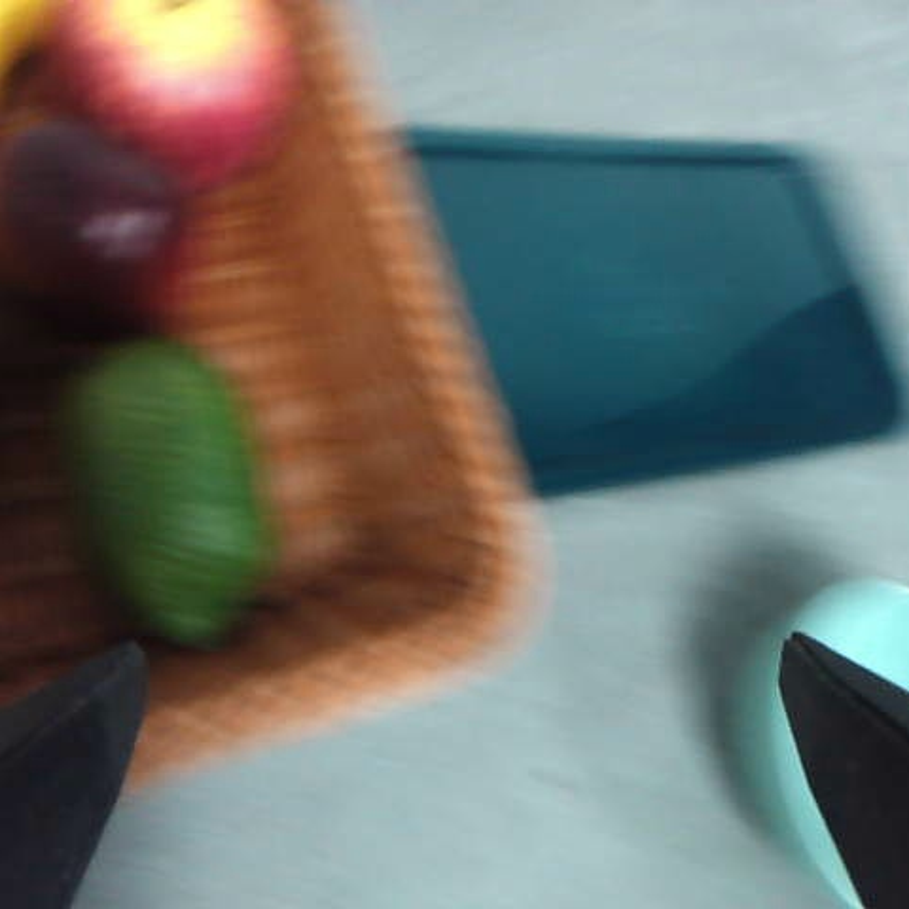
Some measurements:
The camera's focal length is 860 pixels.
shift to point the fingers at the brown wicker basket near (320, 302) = Left 52 mm, up 16 mm
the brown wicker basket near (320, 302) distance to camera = 299 mm
